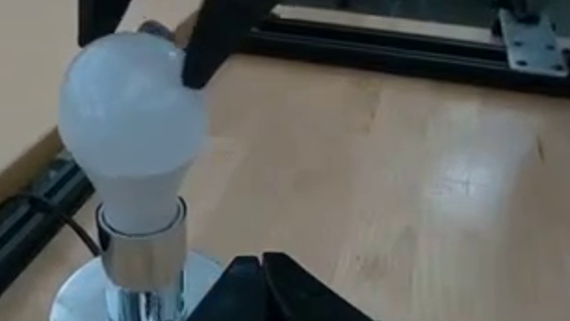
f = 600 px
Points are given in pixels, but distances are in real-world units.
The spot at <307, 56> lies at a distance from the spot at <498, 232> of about 29.5 centimetres.
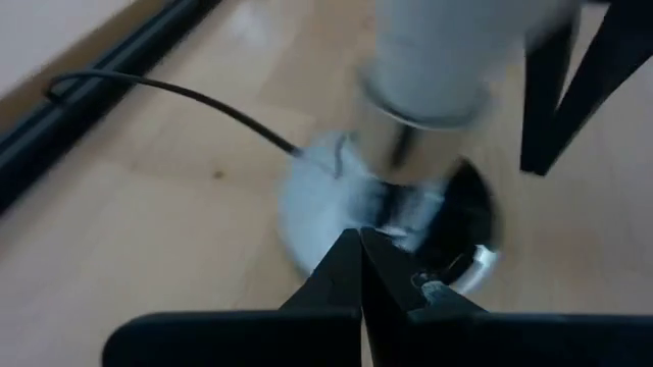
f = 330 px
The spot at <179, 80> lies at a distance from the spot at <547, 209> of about 24.1 centimetres.
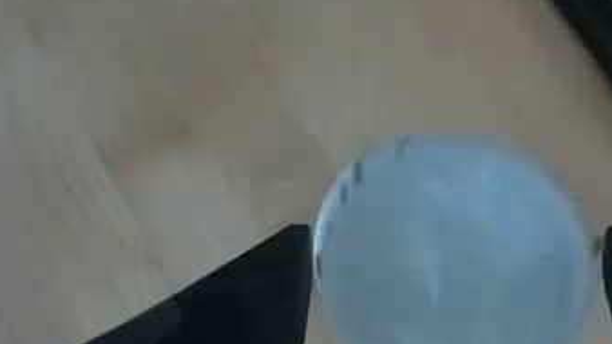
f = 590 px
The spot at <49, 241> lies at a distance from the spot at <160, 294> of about 5.3 centimetres.
